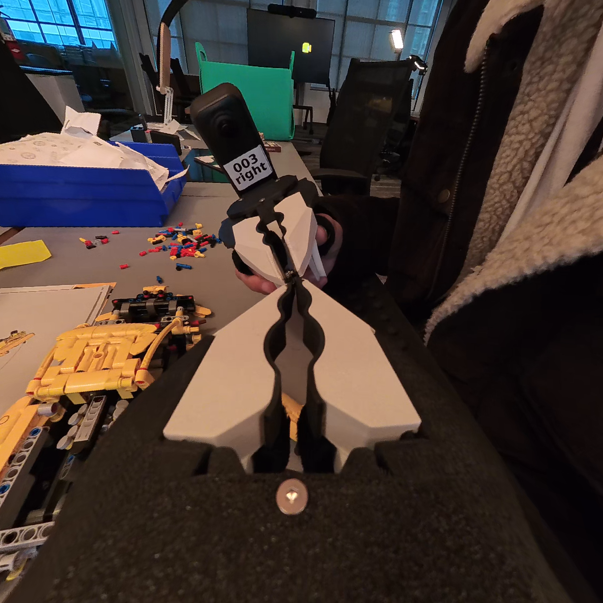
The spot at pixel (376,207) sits 37 cm from the camera.
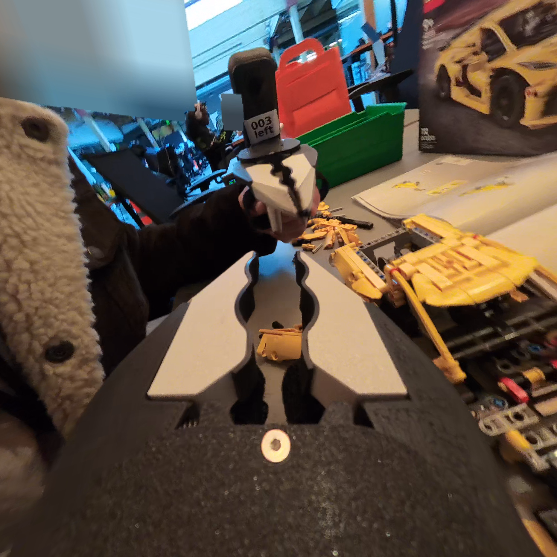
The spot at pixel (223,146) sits 286 cm from the camera.
